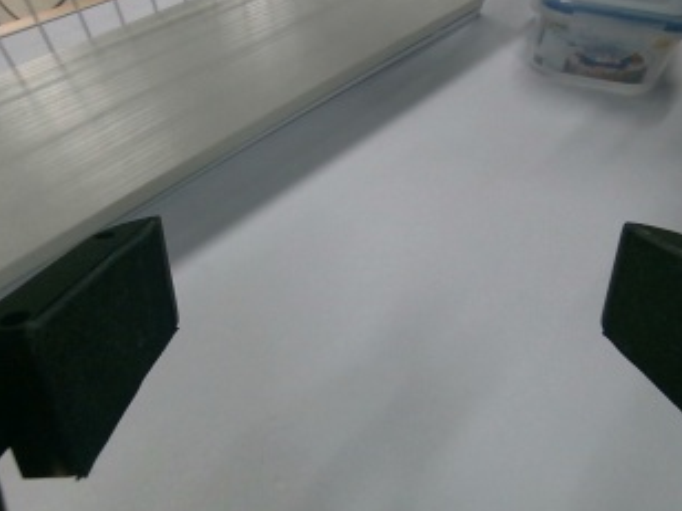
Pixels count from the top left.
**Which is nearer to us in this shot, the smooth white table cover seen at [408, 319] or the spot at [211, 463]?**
The spot at [211, 463].

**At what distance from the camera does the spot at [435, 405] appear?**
Approximately 0.181 m.

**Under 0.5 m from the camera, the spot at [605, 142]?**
Yes.

